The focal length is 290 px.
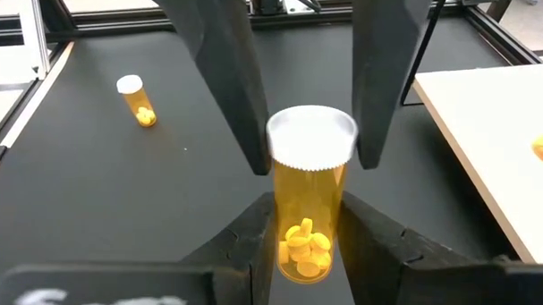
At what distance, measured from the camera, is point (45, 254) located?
27.0 cm

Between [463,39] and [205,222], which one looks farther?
[463,39]

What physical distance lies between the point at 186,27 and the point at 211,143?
283mm

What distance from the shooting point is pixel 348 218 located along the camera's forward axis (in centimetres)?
8.7

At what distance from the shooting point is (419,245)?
6.4 centimetres

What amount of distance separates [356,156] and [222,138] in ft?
0.52

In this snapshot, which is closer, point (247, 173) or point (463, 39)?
point (247, 173)

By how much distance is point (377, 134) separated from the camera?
0.08 m

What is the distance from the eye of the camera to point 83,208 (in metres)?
0.30

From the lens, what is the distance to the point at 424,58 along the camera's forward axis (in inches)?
17.46

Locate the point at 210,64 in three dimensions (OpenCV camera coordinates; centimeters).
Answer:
(-1.6, -2.3, 7.5)

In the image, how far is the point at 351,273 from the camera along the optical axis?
8.7cm

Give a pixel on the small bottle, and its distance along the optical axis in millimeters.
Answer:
[136,100], 340 millimeters

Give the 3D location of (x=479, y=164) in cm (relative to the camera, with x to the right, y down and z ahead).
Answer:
(19.2, 1.1, 26.1)

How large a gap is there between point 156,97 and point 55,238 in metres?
0.21

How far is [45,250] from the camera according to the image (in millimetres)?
273

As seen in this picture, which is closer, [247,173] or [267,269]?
[267,269]

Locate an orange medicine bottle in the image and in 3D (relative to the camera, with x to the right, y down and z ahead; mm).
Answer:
[309, 224], at (13, 24, 96)

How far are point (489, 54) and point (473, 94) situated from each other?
0.630ft
